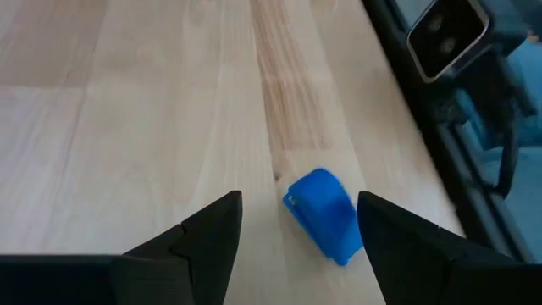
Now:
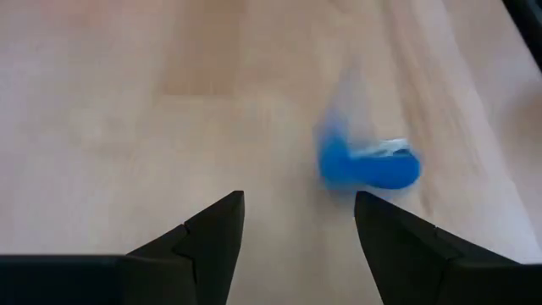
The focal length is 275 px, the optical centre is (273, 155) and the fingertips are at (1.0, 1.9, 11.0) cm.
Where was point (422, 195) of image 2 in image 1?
[274, 168]
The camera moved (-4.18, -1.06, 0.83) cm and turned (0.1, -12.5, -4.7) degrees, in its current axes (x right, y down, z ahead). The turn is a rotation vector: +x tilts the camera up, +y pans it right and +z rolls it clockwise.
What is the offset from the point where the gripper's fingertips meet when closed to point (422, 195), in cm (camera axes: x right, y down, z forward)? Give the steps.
Same point in image 1: (274, 168)
Lens distortion: small
Without the rotation = (274, 168) rotated by (-0.1, 12.5, 4.7) degrees = (334, 171)
Disparity in x = 334 - 422 = -88 px
Pixels from centre = 334 - 273 = 61 px
Depth = (focal length * move right - pixels from centre * move ahead) / disparity = (275 * (-4.18) - 61 * 0.83) / (-88) = (-1149.5 - 50.63) / (-88) = -1200.13 / (-88) = 13.6 cm
Right of the camera = (x - centre x) * depth / focal length = (422 - 273) * 13.6 / 275 = 7.4 cm
Down from the camera = (y - centre y) * depth / focal length = (195 - 155) * 13.6 / 275 = 2.0 cm
Offset = (right, down, depth) - fingertips = (7.4, 2.0, 13.6) - (1.0, 1.9, 11.0) = (6.4, 0.1, 2.6) cm
Would closing now pinch that exact spot? no
